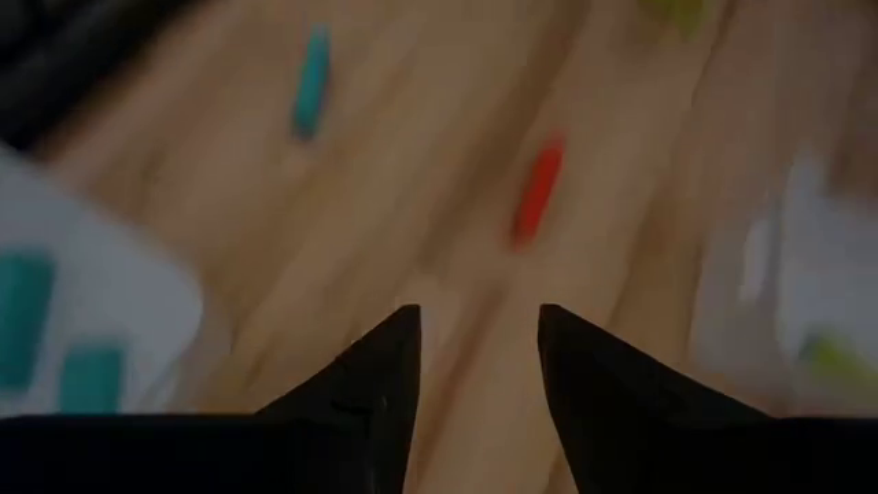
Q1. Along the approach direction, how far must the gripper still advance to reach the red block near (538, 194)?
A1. For the fingertips to be even with the red block near (538, 194), the arm must advance 216 millimeters.

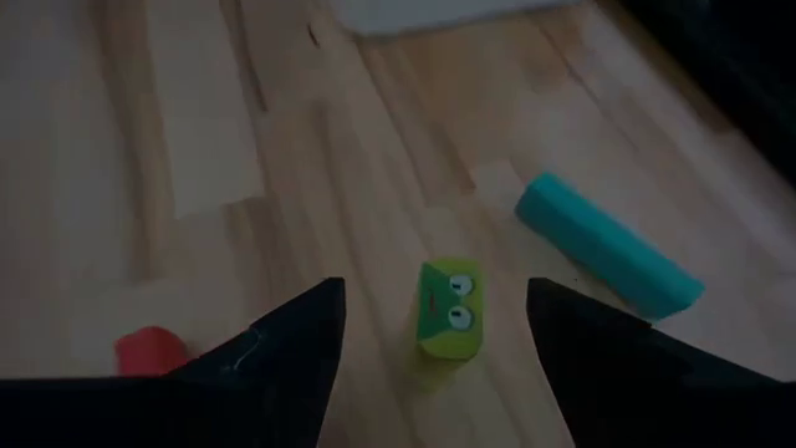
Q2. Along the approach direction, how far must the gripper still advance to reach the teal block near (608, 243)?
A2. For the fingertips to be even with the teal block near (608, 243), the arm must advance 53 millimeters.

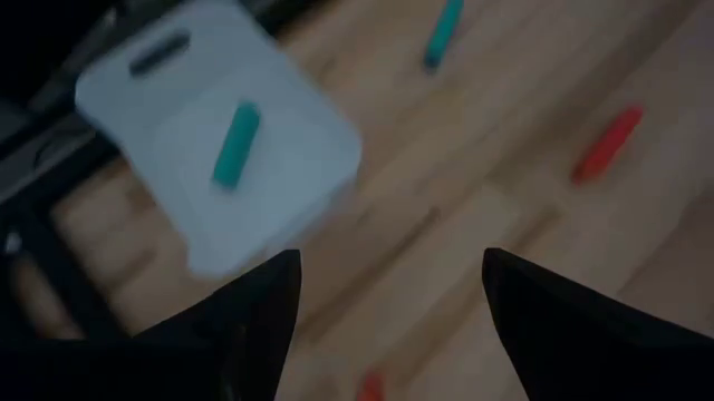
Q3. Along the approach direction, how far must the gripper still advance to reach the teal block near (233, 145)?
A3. For the fingertips to be even with the teal block near (233, 145), the arm must advance 155 millimeters.

